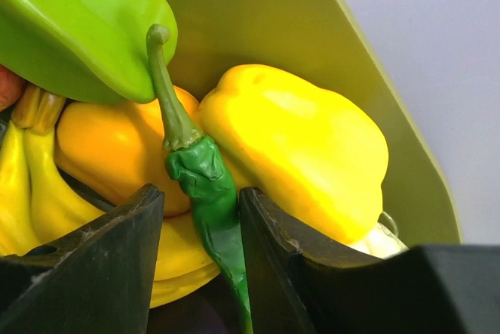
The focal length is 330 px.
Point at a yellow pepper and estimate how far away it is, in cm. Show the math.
Location: (302, 143)
Endpoints: (205, 97), (381, 190)
Size in the image = sqrt((381 - 205)^2 + (190 - 97)^2) = 199 px
Real size: about 8.1 cm
Distance from the camera = focal length * real size / size in the image = 330 * 8.1 / 199 = 13.4 cm
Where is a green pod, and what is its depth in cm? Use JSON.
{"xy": [59, 23], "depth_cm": 9.0}
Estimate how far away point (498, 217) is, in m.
0.217
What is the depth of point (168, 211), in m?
0.150
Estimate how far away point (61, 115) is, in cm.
14.5
